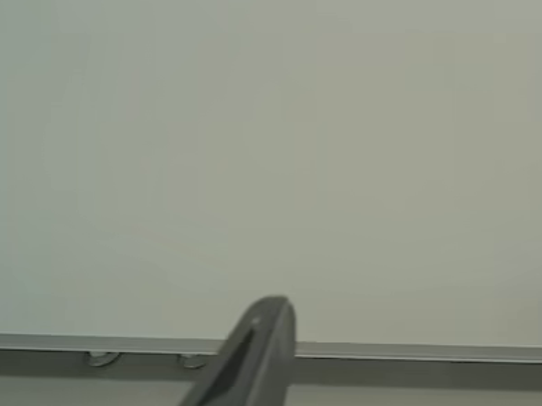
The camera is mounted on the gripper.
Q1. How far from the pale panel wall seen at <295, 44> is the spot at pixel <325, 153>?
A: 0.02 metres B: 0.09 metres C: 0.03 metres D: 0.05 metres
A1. B: 0.09 metres

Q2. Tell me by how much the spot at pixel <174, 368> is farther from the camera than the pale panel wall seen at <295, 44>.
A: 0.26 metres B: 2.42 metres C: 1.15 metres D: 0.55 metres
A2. A: 0.26 metres

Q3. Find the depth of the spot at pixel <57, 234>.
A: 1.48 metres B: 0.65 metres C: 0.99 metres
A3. B: 0.65 metres

